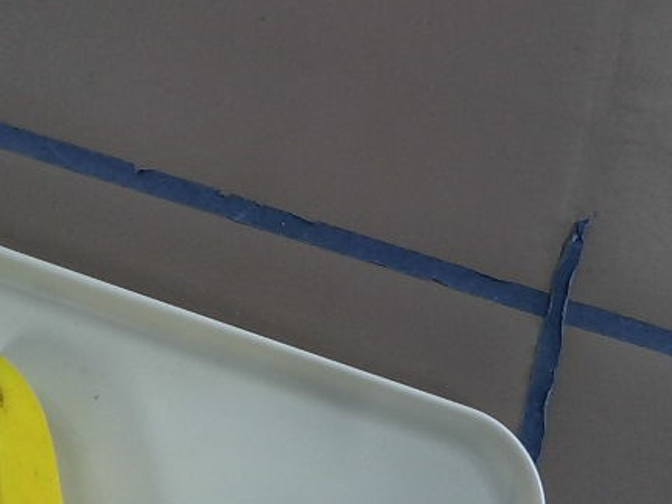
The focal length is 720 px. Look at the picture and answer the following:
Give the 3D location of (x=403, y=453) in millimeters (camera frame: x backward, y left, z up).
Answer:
(-247, -23, -70)

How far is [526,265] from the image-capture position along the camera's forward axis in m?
0.28

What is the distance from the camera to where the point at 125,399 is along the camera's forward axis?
9.76 inches

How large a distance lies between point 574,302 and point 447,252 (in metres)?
0.05

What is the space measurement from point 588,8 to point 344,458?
0.724ft

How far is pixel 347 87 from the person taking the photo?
295 mm

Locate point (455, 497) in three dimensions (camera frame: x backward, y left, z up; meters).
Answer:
(-0.243, -0.041, -0.084)

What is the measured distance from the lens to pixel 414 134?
29.1cm

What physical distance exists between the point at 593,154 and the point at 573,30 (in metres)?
0.06

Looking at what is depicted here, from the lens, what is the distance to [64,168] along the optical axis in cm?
27.5

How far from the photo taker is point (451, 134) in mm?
293

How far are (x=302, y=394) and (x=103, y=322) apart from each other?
73 mm

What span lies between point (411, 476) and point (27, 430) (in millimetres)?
123

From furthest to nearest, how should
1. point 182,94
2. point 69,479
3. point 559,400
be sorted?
point 182,94 → point 559,400 → point 69,479

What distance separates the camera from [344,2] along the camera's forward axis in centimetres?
30.8

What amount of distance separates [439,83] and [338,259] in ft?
0.29

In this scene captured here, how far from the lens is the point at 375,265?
0.894ft

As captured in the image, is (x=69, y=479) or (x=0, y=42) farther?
(x=0, y=42)

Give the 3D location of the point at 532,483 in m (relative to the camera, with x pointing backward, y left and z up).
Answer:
(-0.240, -0.067, -0.079)

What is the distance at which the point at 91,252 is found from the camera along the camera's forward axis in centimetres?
26.5

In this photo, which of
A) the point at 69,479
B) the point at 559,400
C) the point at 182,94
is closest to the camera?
the point at 69,479

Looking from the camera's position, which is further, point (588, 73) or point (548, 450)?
point (588, 73)

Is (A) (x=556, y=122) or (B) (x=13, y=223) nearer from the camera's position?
(B) (x=13, y=223)
